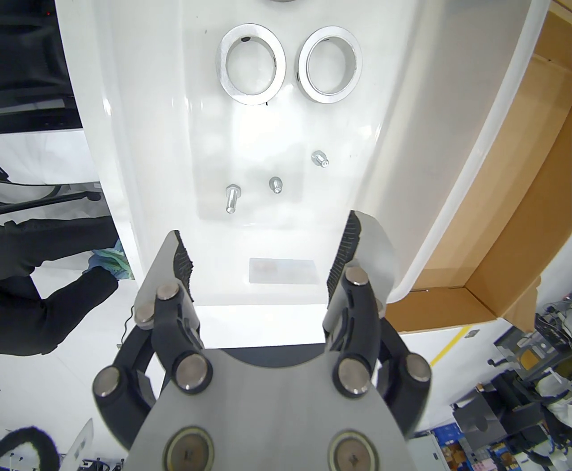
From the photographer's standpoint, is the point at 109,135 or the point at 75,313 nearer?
the point at 109,135

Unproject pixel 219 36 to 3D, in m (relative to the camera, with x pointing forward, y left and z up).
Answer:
(0.147, 0.039, 0.141)

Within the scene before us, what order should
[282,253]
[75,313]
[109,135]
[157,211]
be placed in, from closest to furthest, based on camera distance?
[109,135] < [157,211] < [282,253] < [75,313]

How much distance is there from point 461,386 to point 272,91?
442.4 cm

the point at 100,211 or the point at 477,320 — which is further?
the point at 100,211

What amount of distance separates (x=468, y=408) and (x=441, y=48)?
5.16 meters

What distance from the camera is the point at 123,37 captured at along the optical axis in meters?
0.14

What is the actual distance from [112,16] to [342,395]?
24.6cm

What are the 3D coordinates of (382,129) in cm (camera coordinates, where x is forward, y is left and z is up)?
(19.1, -10.1, 9.4)

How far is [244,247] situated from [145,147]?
14.0 cm

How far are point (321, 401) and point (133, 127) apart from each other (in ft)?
0.72

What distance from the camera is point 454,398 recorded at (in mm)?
3035

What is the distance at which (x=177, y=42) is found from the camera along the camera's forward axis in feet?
0.48

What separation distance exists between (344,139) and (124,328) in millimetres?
1790

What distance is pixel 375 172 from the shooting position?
21.1cm

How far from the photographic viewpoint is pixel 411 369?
0.07 metres

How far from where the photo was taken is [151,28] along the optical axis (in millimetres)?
141

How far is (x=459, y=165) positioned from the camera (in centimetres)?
12.1

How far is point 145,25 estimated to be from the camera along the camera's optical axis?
0.459ft

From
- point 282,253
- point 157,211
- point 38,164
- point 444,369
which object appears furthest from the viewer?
point 444,369

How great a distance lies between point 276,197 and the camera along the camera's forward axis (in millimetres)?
221

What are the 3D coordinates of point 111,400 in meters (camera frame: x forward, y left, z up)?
(0.060, 0.047, -0.050)
